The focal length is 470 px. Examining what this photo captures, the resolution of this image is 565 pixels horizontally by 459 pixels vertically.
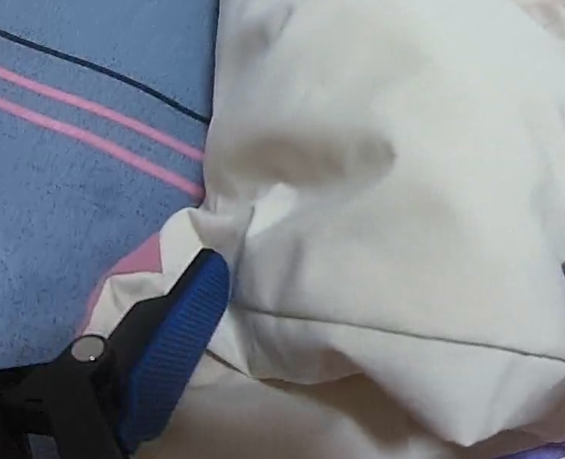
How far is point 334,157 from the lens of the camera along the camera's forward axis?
113 millimetres

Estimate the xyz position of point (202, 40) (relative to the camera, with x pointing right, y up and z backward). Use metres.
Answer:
(-0.038, 0.080, -0.194)

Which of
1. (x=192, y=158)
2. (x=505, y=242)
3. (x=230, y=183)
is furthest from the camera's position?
(x=192, y=158)

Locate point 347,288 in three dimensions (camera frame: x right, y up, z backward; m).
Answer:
(0.013, -0.013, -0.099)

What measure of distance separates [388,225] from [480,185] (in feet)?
0.073

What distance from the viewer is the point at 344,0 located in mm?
128

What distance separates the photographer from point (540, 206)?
0.099 m

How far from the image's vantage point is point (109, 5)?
0.601 ft

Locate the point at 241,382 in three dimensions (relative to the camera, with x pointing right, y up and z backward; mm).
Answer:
(-13, -43, -127)

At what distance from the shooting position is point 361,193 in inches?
4.10

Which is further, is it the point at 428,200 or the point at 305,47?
the point at 305,47

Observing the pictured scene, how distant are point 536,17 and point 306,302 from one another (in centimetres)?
26.9

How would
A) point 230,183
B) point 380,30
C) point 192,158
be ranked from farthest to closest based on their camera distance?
point 192,158 → point 230,183 → point 380,30

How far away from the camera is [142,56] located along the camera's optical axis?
0.178m

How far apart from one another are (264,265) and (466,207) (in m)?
0.050

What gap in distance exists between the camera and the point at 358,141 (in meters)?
0.108

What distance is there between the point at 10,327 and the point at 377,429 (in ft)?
0.342

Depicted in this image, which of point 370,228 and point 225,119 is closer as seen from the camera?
point 370,228

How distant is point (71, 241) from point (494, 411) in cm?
12.1

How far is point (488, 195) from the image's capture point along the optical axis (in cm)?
9.6

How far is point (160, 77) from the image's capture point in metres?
0.176
